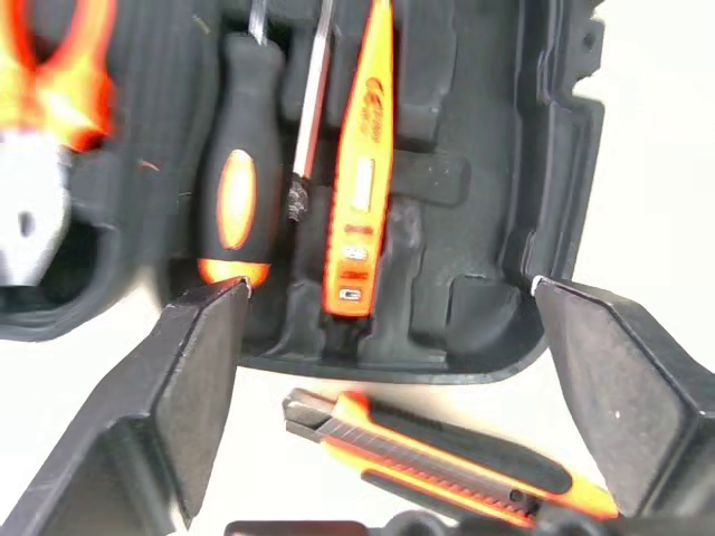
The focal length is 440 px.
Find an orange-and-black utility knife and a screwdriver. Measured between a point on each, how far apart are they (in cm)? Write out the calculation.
Orange-and-black utility knife: at (458, 471), depth ≈ 15.9 cm
Screwdriver: at (241, 178), depth ≈ 14.1 cm
Gap across the image ≈ 12.6 cm
Depth gap = 15.9 - 14.1 = 1.8 cm
Total distance = √(gap across the image² + depth gap²) = √(12.6² + 1.8²) = 12.7 cm
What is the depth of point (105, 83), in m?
0.134
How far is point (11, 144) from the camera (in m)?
0.134
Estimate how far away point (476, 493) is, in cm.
16.0
